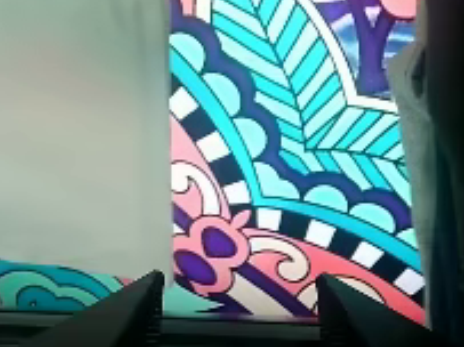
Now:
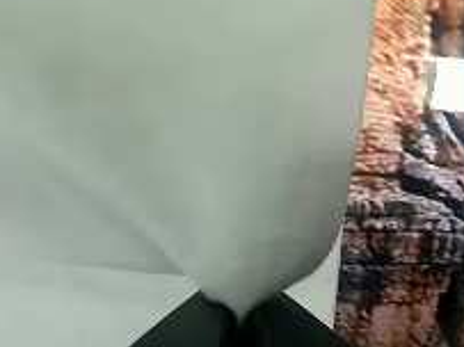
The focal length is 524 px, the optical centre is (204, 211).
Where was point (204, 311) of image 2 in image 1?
on the gripper
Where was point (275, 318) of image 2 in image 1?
on the gripper
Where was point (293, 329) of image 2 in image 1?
on the gripper
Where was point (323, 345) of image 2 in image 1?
on the gripper
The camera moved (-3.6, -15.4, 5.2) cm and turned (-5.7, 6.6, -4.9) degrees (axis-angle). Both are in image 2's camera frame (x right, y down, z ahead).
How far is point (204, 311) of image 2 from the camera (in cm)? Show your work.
In image 1: it moves with the camera, so can't triangulate
Depth by eye ≈ 13.2 cm
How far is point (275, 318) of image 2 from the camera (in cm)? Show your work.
In image 1: it moves with the camera, so can't triangulate
Depth by eye ≈ 12.8 cm
